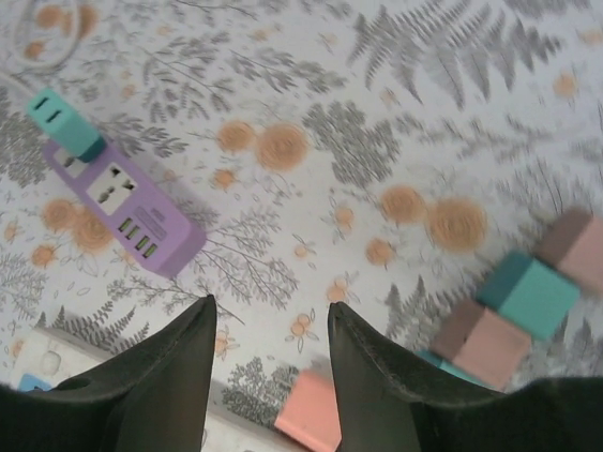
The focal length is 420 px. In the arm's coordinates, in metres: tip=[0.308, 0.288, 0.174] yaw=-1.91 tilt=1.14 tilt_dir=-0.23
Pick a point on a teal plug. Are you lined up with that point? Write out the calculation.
Teal plug: pixel (54, 115)
Going straight down, the gripper lands at: (326, 337)
Offset right in the picture ≈ -0.184 m
Offset up in the picture ≈ 0.154 m
Picture right, in the arm's axes = (cos(yaw), sin(yaw)) = (cos(-1.91), sin(-1.91)) = (-0.333, -0.943)
Picture up, in the arm's axes = (-sin(yaw), cos(yaw)) = (0.943, -0.333)
Move = offset right × picture right + offset up × picture up = -0.184 × (-0.333, -0.943) + 0.154 × (0.943, -0.333) = (0.206, 0.122) m
New position = tip + move = (0.308, 0.288) + (0.206, 0.122) = (0.514, 0.410) m
Length of the move = √(0.206² + 0.122²) = 0.239 m
Lined up (within 0.02 m)? 0.239 ≥ 0.02, so no
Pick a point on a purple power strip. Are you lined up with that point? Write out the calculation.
Purple power strip: pixel (144, 220)
Going straight down, the gripper lands at: (326, 337)
Offset right in the picture ≈ -0.132 m
Offset up in the picture ≈ 0.086 m
Picture right, in the arm's axes = (cos(yaw), sin(yaw)) = (cos(-1.91), sin(-1.91)) = (-0.333, -0.943)
Picture up, in the arm's axes = (-sin(yaw), cos(yaw)) = (0.943, -0.333)
Move = offset right × picture right + offset up × picture up = -0.132 × (-0.333, -0.943) + 0.086 × (0.943, -0.333) = (0.125, 0.096) m
New position = tip + move = (0.308, 0.288) + (0.125, 0.096) = (0.433, 0.384) m
Length of the move = √(0.125² + 0.096²) = 0.158 m
Lined up (within 0.02 m)? 0.158 ≥ 0.02, so no
